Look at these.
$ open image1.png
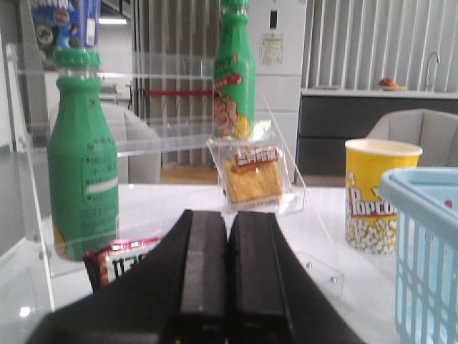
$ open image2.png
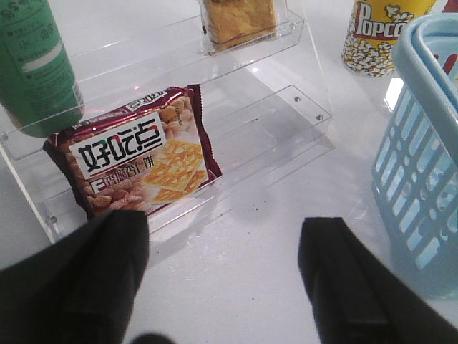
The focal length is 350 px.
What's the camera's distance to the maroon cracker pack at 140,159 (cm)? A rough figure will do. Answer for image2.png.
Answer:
33 centimetres
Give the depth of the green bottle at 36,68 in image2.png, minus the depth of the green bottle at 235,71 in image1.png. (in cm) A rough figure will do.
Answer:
-23 centimetres
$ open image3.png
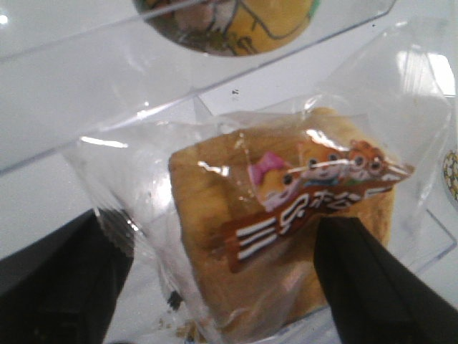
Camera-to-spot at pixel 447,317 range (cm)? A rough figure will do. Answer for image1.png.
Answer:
30 centimetres
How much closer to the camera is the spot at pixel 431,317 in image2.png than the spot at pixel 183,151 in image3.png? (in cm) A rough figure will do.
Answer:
5 centimetres
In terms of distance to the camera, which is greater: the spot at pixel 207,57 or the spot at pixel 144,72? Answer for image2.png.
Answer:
the spot at pixel 144,72
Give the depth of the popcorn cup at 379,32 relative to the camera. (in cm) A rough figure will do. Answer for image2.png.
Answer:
50 centimetres
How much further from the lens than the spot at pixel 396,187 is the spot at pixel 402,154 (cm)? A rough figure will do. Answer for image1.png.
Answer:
20 centimetres
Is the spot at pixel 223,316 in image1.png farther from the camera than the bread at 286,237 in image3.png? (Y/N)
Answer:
N
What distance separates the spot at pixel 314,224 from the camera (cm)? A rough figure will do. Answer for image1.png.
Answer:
72 centimetres
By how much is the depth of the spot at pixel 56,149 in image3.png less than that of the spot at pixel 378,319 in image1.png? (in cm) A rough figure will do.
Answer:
13 centimetres
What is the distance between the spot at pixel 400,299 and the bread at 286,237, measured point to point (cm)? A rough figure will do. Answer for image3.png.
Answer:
4 centimetres
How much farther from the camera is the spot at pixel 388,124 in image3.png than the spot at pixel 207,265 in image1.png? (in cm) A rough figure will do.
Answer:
28 centimetres
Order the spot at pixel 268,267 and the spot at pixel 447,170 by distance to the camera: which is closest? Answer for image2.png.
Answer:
the spot at pixel 447,170
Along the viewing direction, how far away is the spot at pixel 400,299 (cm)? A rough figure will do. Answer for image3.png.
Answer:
7 centimetres
